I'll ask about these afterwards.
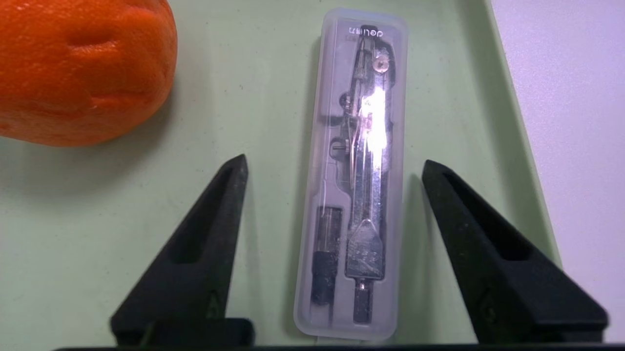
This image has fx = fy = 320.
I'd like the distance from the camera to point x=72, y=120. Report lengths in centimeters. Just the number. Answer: 8.7
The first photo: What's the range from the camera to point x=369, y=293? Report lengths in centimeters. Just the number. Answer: 11.1
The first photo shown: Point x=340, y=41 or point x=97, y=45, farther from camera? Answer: point x=340, y=41
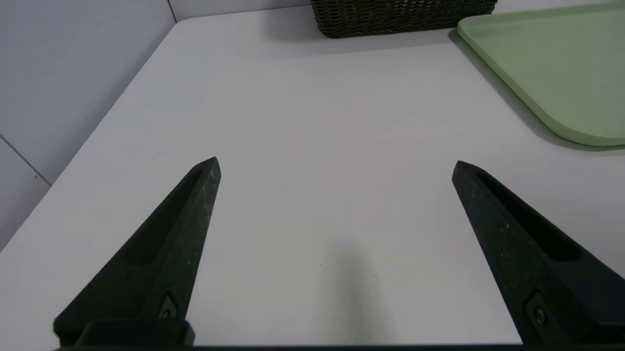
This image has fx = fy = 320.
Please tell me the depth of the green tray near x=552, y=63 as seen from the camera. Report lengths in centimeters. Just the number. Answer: 33.7
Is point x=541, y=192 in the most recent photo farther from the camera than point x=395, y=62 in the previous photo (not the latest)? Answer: yes
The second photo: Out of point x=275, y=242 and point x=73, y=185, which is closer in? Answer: point x=275, y=242
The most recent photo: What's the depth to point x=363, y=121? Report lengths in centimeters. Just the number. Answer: 29.6
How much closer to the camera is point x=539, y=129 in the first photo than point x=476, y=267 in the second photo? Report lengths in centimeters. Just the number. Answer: 4.2
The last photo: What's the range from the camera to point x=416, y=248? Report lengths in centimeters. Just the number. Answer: 19.7
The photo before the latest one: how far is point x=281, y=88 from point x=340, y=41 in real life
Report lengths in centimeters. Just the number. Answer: 3.2
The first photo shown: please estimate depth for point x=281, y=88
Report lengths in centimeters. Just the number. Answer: 13.8
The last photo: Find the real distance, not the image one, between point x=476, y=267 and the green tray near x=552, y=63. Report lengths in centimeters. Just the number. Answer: 28.5
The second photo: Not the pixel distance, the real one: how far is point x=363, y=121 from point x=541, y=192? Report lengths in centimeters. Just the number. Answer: 15.0
